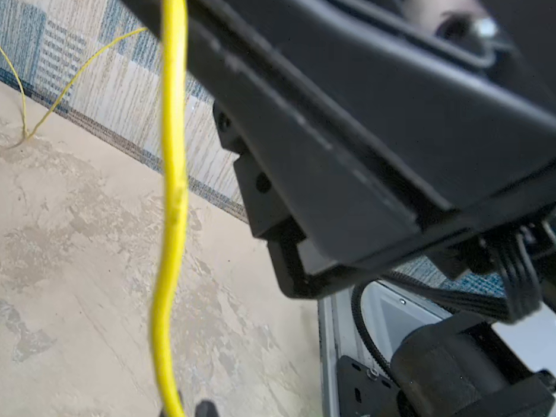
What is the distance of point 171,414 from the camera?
0.07 m

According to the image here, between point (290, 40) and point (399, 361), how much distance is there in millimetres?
297

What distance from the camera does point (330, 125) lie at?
0.220 feet

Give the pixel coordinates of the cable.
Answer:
[171,198]

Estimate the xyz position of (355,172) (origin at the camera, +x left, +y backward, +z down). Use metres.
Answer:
(-0.012, -0.073, -0.006)

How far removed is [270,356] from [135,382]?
5.86 inches

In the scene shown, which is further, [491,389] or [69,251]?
[69,251]

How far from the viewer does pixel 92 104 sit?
0.58m

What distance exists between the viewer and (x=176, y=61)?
50mm

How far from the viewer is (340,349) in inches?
18.73

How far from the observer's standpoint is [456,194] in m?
0.08

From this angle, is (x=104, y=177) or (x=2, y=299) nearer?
(x=2, y=299)

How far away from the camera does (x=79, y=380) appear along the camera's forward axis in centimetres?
27.2

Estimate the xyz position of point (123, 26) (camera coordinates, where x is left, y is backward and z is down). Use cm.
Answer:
(21.9, -52.7, -24.3)

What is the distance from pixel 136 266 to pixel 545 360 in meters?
0.33

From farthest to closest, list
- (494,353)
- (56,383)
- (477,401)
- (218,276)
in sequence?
(218,276) → (494,353) → (477,401) → (56,383)

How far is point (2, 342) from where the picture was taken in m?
0.26

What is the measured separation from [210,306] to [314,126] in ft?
1.20
